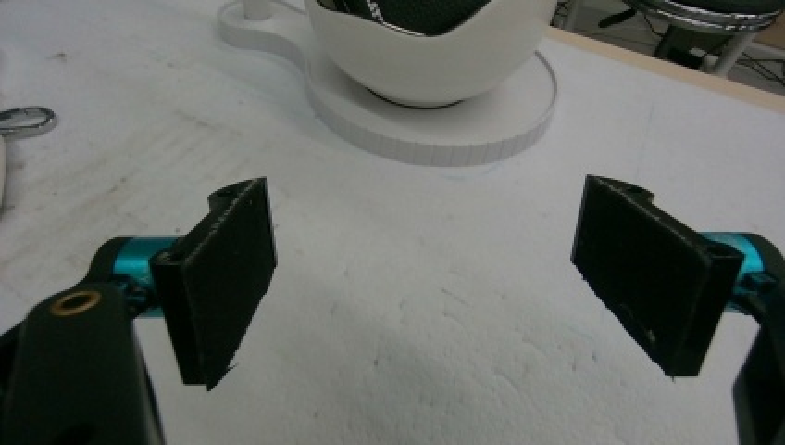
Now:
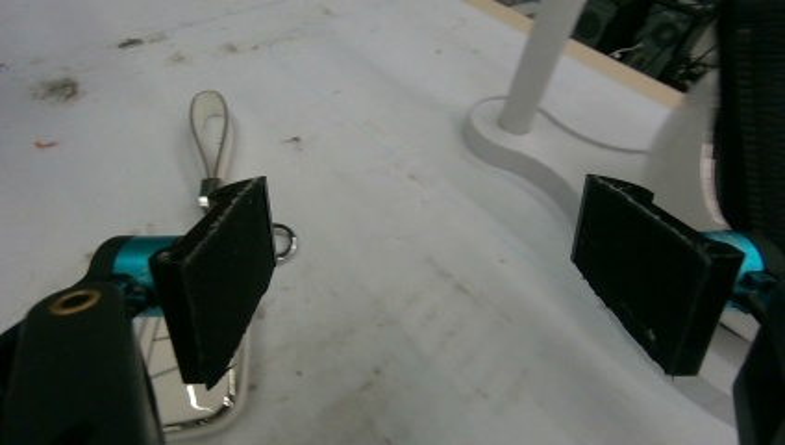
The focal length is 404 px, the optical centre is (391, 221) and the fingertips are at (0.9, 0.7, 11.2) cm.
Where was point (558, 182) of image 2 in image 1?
[290, 46]
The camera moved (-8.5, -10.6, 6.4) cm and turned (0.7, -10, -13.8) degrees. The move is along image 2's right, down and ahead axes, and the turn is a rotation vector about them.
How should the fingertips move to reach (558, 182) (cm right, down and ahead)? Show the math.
Match in image 1: (290, 46)
Lens distortion: small
Corrected for the turn = (290, 46) rotated by (-0.7, 10, 13.8) degrees = (405, 45)
Parallax in x = 405 - 558 = -153 px
Pixels from centre = 405 - 391 = 14 px
Depth = (focal length * move right - pixels from centre * move ahead) / parallax = (404 * (-8.5) - 14 * 6.4) / (-153) = (-3434 - 89.6) / (-153) = -3523.6 / (-153) = 23.0 cm
Right of the camera = (x - centre x) * depth / focal length = (558 - 391) * 23.0 / 404 = 9.5 cm
Down from the camera = (y - centre y) * depth / focal length = (182 - 221) * 23.0 / 404 = -2.2 cm
Offset = (right, down, depth) - fingertips = (9.5, -2.2, 23.0) - (0.9, 0.7, 11.2) = (8.6, -2.9, 11.8) cm
Between the fingers? no
